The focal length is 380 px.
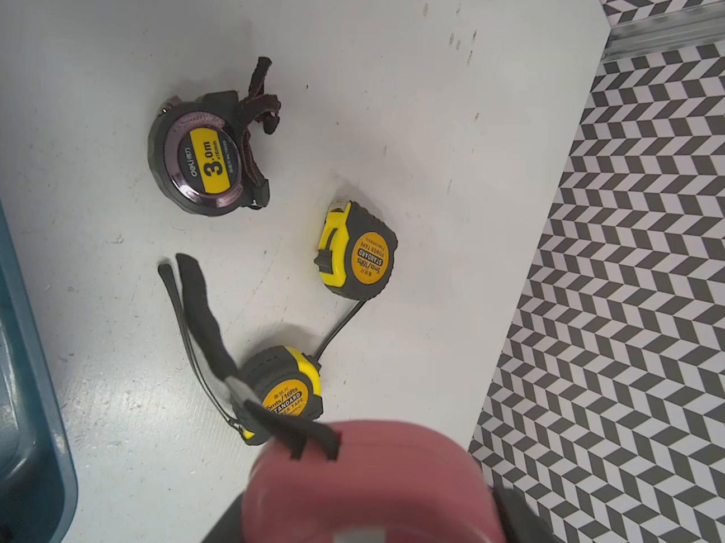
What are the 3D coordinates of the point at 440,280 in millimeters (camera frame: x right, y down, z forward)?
(100, 12, 483)

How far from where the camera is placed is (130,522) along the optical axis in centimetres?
28.1

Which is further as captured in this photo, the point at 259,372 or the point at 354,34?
the point at 354,34

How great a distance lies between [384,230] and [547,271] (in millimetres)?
420

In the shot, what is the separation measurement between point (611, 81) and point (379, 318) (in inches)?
21.23

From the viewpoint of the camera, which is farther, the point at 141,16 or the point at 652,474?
the point at 652,474

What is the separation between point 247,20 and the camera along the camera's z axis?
0.266 m

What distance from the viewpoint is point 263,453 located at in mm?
82

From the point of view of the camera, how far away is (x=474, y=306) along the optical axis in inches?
22.02

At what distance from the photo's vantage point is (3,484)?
219 mm

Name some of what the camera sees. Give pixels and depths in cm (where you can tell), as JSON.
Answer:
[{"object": "pink tape measure", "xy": [371, 509]}, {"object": "dark tape measure", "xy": [208, 158], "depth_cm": 22.9}]

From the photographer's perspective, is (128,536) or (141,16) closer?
(141,16)

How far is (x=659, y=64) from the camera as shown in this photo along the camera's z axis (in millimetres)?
575

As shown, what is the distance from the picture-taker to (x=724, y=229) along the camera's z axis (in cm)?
49.7

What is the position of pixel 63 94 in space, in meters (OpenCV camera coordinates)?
(-0.168, -0.093, 0.208)

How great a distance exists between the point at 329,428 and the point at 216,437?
0.277 meters

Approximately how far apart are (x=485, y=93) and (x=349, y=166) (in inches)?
8.65

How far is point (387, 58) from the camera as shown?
0.353m
